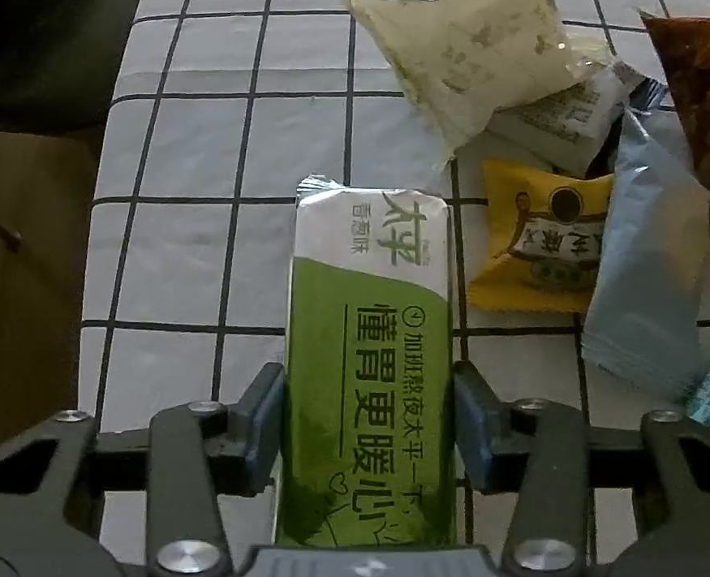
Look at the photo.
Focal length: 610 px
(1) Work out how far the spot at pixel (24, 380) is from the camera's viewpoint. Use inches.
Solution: 38.0 in.
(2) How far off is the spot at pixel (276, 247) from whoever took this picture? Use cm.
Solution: 20.5 cm.
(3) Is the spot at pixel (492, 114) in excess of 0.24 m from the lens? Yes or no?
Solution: No.
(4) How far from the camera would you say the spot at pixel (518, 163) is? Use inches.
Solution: 7.7 in.
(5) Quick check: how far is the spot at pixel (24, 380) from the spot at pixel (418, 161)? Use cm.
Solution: 99.1 cm.
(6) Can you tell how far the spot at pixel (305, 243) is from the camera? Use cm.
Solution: 15.2 cm.
